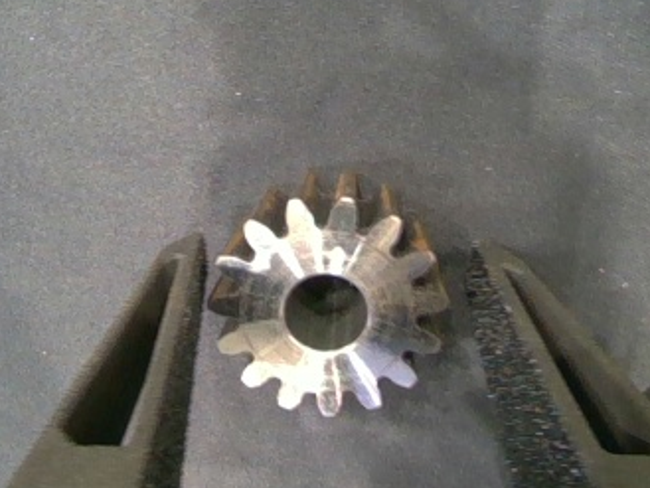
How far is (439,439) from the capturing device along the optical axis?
152 millimetres

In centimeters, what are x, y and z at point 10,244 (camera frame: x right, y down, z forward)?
(-7.2, 0.0, 14.1)

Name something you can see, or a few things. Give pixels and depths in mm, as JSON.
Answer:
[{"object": "silver gear", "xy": [326, 311], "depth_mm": 122}]

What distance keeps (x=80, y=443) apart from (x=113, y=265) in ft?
0.235

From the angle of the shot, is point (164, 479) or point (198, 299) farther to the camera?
point (198, 299)

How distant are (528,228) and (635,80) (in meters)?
0.034

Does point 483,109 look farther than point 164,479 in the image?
Yes

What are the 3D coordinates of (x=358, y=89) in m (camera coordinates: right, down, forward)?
(0.006, -0.030, 0.129)

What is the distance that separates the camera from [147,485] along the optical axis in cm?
7.0

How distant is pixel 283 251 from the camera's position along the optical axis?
0.112 metres

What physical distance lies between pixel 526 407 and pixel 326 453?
2.86 inches

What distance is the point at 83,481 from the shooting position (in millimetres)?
68

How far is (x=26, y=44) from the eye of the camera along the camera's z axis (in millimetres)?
129

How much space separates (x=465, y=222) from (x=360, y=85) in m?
0.035

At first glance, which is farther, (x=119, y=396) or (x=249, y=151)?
(x=249, y=151)

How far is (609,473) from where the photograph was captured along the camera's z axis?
75 mm

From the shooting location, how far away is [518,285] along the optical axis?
11.2 cm

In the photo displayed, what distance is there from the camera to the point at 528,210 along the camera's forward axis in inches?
5.30
